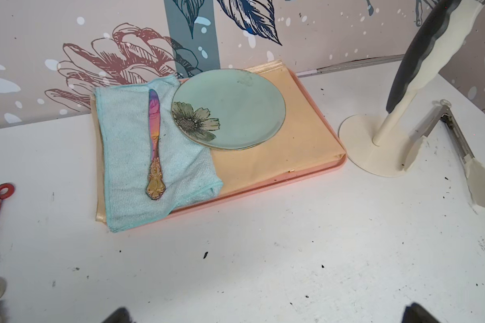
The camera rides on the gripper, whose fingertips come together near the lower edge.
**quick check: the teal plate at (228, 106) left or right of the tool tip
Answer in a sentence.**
Pretty sure it's left.

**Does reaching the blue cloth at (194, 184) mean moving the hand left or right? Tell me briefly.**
The blue cloth at (194, 184)? left.

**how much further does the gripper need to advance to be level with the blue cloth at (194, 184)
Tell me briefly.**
Looks like 0.244 m.

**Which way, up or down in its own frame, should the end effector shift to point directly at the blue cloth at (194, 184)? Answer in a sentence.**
It's down in the gripper's frame.

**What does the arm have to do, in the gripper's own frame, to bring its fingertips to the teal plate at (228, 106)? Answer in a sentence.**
Shift 0.061 m to the left, 0.042 m down and 0.421 m forward.

